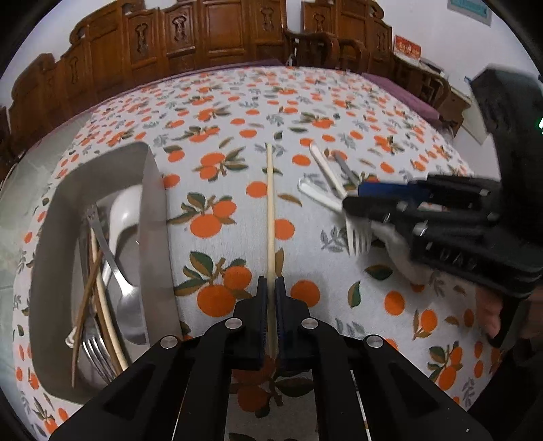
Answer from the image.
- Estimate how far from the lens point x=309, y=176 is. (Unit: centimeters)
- 21.0 cm.
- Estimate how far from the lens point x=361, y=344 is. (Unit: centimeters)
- 6.6 cm.
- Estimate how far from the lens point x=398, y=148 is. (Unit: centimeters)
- 26.4 cm.
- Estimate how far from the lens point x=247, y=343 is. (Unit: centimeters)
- 7.2 cm.
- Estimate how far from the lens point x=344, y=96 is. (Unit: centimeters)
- 36.4 cm.
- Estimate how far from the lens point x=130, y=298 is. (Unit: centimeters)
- 12.9 cm.
